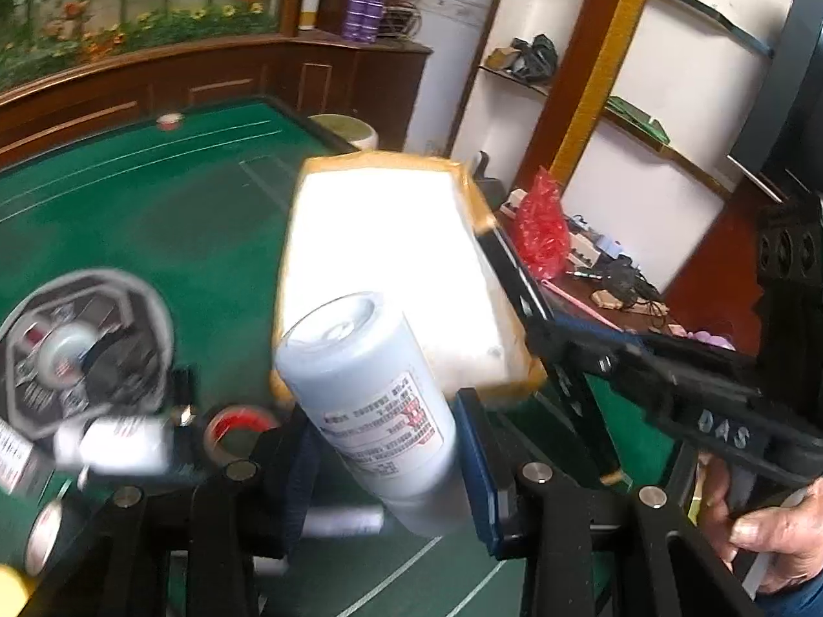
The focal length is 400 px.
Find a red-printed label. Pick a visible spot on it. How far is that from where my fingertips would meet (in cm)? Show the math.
Where the fingertips would meet: at (389, 393), depth ≈ 13.1 cm
Red-printed label: at (374, 403), depth ≈ 8.0 cm
Ahead = object depth - fingertip depth = 8.0 - 13.1 = -5.1 cm
Right of the fingertips ≈ -0.3 cm
Down from the fingertips ≈ -1.1 cm
Total distance = √(ahead² + right² + down²) = √((-5.1)² + (-0.3)² + (-1.1)²) = 5.2 cm
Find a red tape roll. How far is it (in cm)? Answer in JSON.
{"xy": [239, 424], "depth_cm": 23.0}
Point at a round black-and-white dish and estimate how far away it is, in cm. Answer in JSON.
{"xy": [76, 344], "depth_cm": 24.7}
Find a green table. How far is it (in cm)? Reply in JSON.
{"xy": [103, 214], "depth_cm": 35.5}
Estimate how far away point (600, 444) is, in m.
0.158
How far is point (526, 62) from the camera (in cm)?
109.3
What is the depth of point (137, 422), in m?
0.194
